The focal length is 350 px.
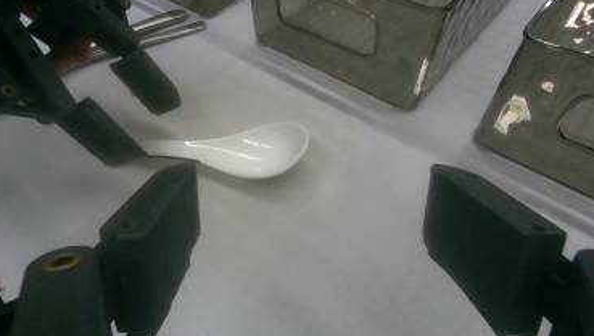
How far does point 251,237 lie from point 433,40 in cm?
15.2

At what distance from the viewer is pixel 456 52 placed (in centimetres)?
25.9

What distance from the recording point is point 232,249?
0.188 metres

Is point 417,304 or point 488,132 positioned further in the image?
point 488,132

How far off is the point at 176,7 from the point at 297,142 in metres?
0.231

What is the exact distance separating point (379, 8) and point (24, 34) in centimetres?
18.0

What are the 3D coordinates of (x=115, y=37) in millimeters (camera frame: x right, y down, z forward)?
(-102, -73, 190)

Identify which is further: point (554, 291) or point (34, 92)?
point (34, 92)

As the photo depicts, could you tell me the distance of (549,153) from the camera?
19.8 cm

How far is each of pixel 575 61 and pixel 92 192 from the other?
26.4cm

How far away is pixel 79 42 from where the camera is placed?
0.194 meters

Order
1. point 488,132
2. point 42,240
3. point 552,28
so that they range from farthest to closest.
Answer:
point 552,28, point 488,132, point 42,240

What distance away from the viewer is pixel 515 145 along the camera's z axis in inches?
8.20

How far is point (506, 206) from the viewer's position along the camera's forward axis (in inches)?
3.06

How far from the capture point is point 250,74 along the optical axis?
27.6 cm

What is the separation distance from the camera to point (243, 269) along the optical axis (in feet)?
0.596

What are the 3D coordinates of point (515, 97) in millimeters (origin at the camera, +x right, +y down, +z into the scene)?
(116, -38, 190)

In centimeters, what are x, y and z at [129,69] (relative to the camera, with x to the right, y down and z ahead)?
(-10.0, -5.9, 20.3)

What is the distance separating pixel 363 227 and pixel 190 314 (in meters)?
0.099

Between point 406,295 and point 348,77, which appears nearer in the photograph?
point 406,295

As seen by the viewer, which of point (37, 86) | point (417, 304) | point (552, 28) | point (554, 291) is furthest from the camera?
point (552, 28)

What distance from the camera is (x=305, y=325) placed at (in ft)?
0.542

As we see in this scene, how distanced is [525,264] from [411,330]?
110 millimetres
